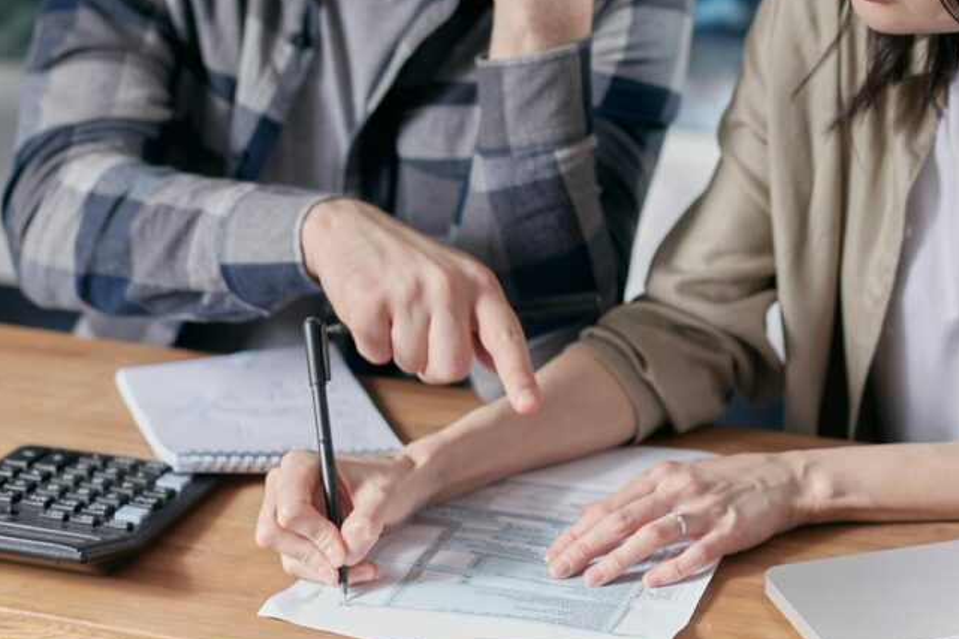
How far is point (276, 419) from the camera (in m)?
1.40
